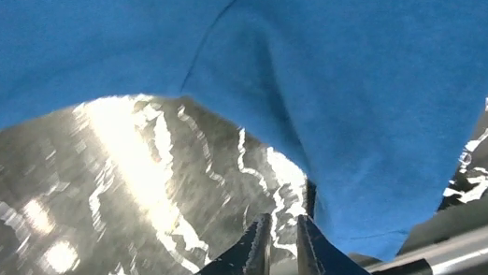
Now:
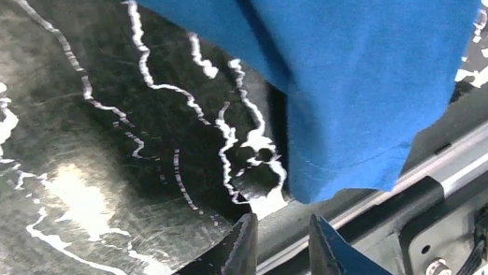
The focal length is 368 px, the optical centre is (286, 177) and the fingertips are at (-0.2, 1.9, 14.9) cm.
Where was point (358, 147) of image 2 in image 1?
[357, 228]
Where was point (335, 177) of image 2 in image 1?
[342, 243]
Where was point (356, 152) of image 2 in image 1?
[356, 231]
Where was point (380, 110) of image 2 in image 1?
[376, 208]
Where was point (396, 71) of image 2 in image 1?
[392, 186]
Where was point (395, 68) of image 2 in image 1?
[391, 184]
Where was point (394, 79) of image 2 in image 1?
[389, 190]
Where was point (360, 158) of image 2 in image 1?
[361, 235]
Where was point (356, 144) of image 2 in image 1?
[356, 226]
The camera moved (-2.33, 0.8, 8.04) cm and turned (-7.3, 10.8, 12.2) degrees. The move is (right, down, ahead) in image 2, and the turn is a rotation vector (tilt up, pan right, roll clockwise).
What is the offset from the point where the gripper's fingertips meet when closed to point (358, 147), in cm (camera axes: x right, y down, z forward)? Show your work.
Same point in image 1: (357, 228)
Lens distortion: small
Without the rotation = (357, 228) rotated by (7.3, -10.8, -12.2) degrees = (291, 172)
Shift in x = 291 - 358 = -67 px
Pixels from centre = 291 - 286 = 5 px
Depth = (focal length · move right - pixels from centre · move ahead) / shift = (368 · (-2.33) - 5 · 8.04) / (-67) = (-857.44 - 40.2) / (-67) = -897.64 / (-67) = 13.4 cm
Right of the camera = (x - centre x) · depth / focal length = (358 - 286) · 13.4 / 368 = 2.6 cm
Down from the camera = (y - centre y) · depth / focal length = (147 - 177) · 13.4 / 368 = -1.1 cm
From the fingertips = (right, down, depth) - fingertips = (2.6, -1.1, 13.4) - (-0.2, 1.9, 14.9) = (2.8, -3.0, -1.5) cm
Between the fingers? no
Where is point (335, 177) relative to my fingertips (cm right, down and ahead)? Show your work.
Same point in image 1: (342, 243)
Lens distortion: small
Without the rotation = (342, 243) rotated by (7.3, -10.8, -12.2) degrees = (280, 189)
Shift in x = 280 - 335 = -55 px
Pixels from centre = 280 - 286 = -6 px
Depth = (focal length · move right - pixels from centre · move ahead) / shift = (368 · (-2.33) - (-6) · 8.04) / (-55) = (-857.44 - (-48.24)) / (-55) = -809.2 / (-55) = 14.7 cm
Right of the camera = (x - centre x) · depth / focal length = (335 - 286) · 14.7 / 368 = 2.0 cm
Down from the camera = (y - centre y) · depth / focal length = (177 - 177) · 14.7 / 368 = 0.0 cm
From the fingertips = (right, down, depth) - fingertips = (2.0, 0.0, 14.7) - (-0.2, 1.9, 14.9) = (2.2, -1.9, -0.2) cm
Between the fingers? maybe
